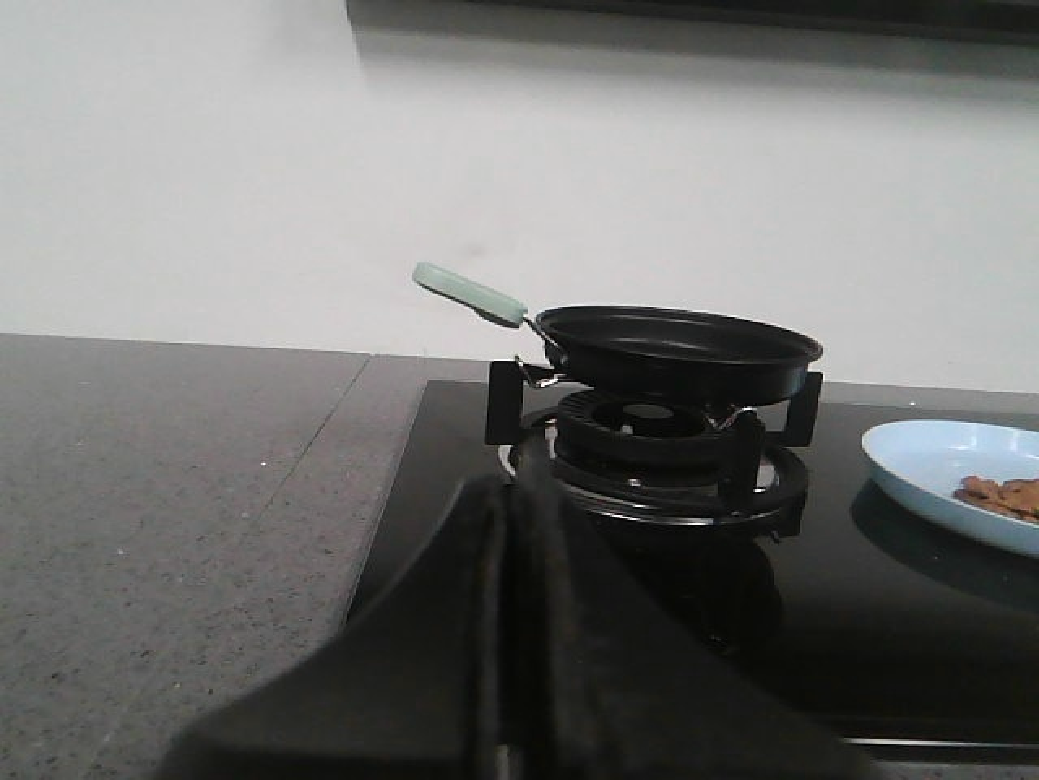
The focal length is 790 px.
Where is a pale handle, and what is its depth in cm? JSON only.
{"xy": [468, 291], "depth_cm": 42.0}
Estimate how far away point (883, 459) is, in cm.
51.3
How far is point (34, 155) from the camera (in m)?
0.69
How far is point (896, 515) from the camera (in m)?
0.44
